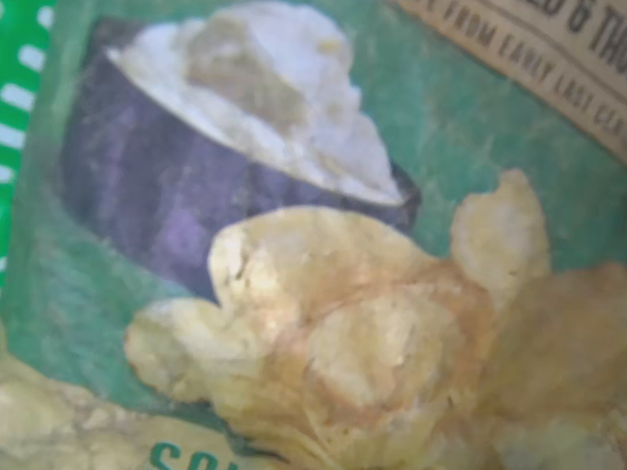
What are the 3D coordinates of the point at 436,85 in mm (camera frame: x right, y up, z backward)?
(21, 23, -72)

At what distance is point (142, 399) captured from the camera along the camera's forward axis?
91 millimetres

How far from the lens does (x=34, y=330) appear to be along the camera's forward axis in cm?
9.6

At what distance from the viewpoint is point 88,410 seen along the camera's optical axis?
0.097 meters

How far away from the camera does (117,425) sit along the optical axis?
0.095 meters

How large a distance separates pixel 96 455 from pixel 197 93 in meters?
0.077

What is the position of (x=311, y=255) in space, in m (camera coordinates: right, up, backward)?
(0.000, -0.004, -0.079)

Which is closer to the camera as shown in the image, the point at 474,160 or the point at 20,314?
the point at 474,160

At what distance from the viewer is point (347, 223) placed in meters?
0.078

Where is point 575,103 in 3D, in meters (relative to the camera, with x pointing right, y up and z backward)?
(0.046, 0.021, -0.071)

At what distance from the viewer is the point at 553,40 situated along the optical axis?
69mm

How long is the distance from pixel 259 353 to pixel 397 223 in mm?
34

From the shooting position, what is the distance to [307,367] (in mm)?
79

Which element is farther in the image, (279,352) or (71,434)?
(71,434)

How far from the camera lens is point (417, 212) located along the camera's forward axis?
7.7cm

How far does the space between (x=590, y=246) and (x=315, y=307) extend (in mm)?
54

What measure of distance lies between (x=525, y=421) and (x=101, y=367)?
3.44 inches

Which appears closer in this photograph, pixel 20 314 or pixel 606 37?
pixel 606 37

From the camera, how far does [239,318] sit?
80mm

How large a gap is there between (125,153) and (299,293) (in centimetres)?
3.7
